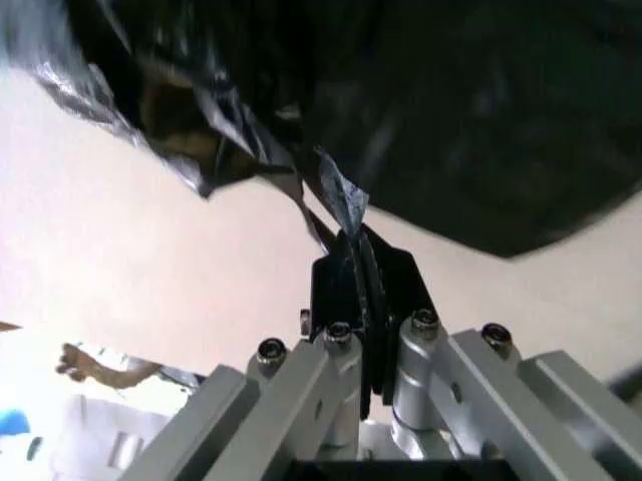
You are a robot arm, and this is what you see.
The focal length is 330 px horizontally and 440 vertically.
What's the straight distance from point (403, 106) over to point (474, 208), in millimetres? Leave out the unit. 94
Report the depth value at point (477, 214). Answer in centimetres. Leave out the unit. 27.4
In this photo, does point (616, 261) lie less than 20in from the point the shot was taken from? Yes.
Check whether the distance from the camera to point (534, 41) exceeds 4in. Yes.
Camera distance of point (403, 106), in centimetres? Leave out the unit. 23.5
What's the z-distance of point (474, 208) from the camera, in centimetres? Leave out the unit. 27.1
